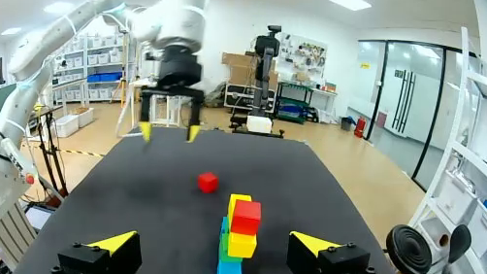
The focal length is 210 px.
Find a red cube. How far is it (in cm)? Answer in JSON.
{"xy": [246, 214], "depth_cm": 22.2}
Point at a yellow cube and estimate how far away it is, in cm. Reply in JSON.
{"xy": [242, 245], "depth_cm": 22.6}
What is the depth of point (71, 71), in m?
3.734
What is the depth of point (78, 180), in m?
1.592
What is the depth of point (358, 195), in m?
1.809
